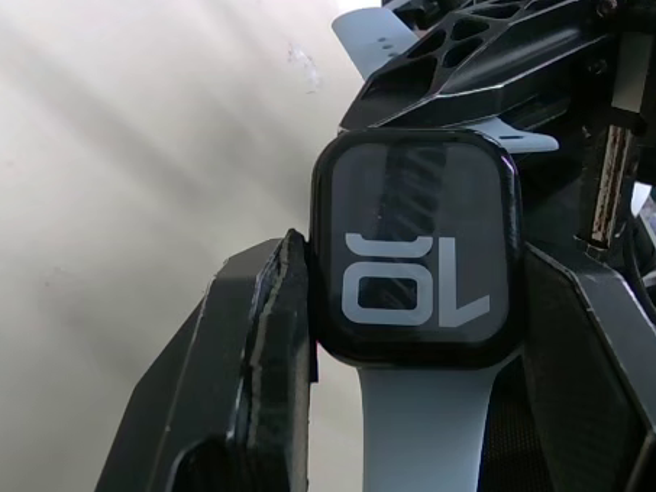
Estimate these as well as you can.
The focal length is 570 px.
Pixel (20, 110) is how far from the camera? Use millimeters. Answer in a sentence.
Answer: Pixel (20, 110) is at a depth of 121mm.
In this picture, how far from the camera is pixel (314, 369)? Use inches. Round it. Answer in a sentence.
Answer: In camera coordinates, pixel (314, 369) has a depth of 4in.
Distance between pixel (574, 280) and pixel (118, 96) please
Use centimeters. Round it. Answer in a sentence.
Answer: The estimated distance from pixel (118, 96) to pixel (574, 280) is 12cm.
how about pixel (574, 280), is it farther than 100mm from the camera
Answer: no
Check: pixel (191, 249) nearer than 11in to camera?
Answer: yes
